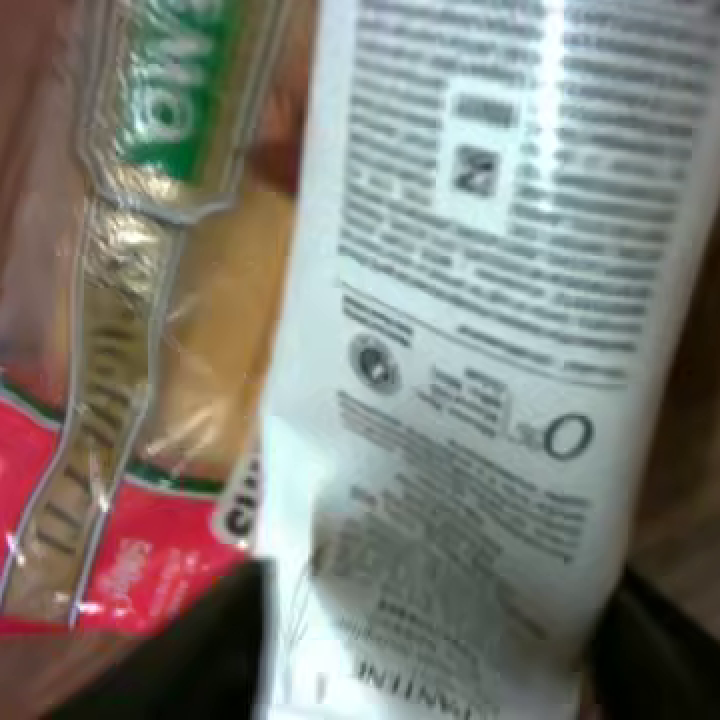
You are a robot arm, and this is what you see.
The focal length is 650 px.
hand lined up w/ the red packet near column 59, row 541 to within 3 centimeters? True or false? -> False
